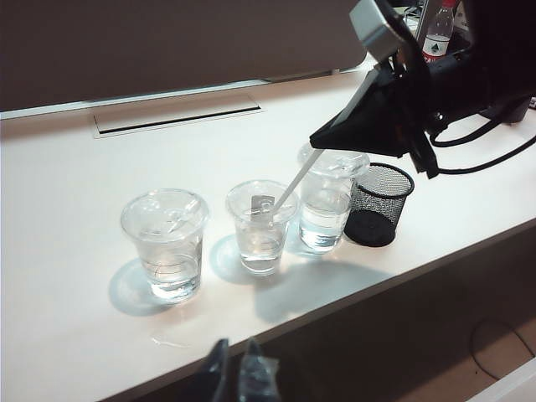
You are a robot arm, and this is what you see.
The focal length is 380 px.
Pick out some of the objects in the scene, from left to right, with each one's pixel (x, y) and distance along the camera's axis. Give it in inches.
- clear plastic cup: [166, 227], 16.4 in
- clear plastic cup: [260, 233], 18.6 in
- clear plastic cup: [326, 188], 19.4 in
- black mesh pen holder: [378, 197], 21.2 in
- plastic water bottle: [440, 31], 42.4 in

